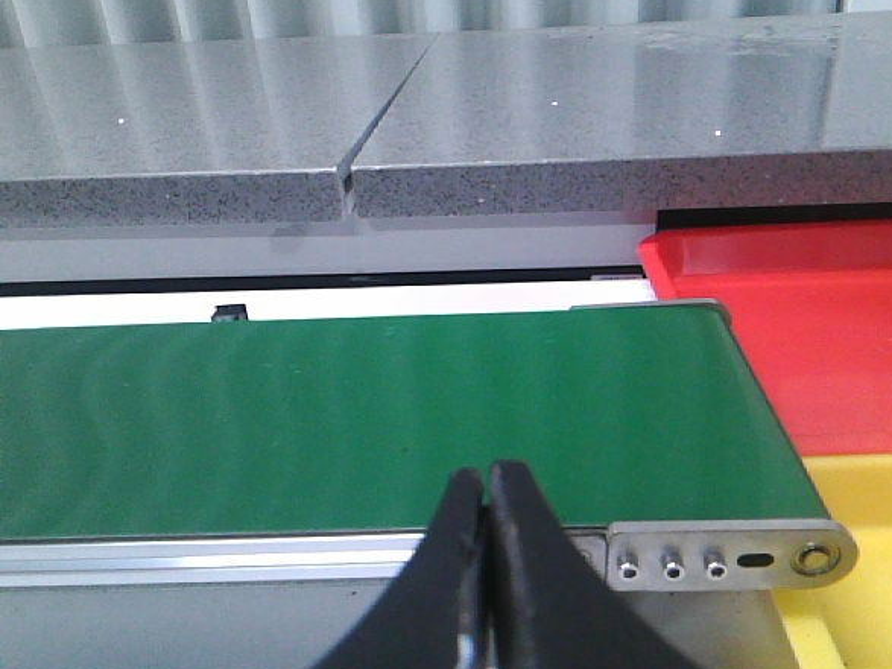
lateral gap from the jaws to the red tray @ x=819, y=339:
20.7 cm right
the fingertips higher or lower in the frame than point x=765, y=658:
higher
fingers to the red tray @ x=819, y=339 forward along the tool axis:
34.3 cm
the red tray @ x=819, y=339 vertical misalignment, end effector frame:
10.7 cm down
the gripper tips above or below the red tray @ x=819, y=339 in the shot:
below
